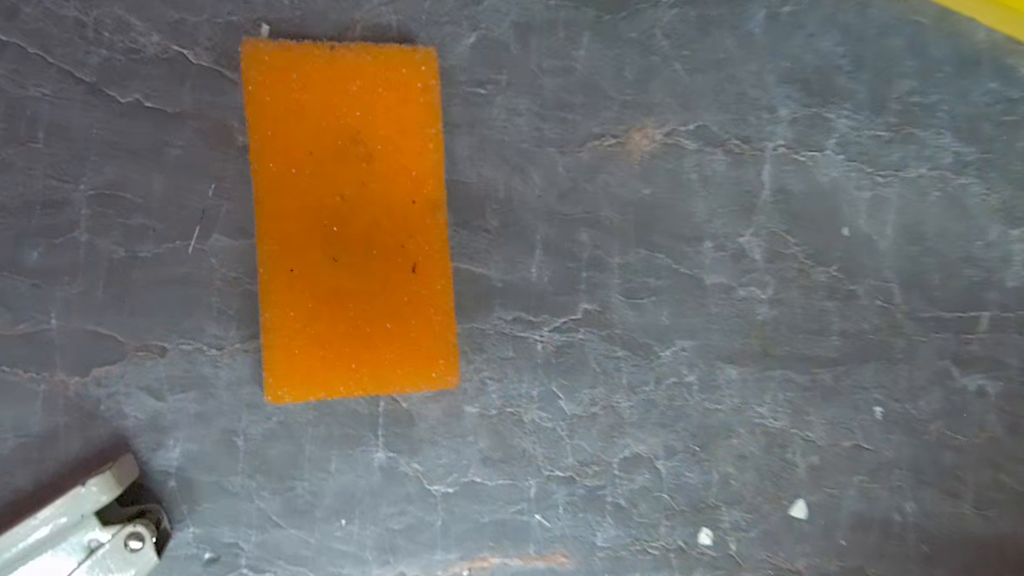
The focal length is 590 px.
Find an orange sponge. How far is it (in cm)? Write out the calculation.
Pixel: (340, 102)
Edge pixels: (255, 221), (445, 208)
Size in pixels = √((445 - 255)² + (221 - 208)²) = 190 px
Actual size ≈ 6.5 cm
Distance from the camera = focal length · actual size / size in pixels = 590 · 6.5 / 190 = 20.2 cm
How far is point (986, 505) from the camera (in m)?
0.288
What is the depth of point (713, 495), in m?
0.256
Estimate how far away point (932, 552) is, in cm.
28.1
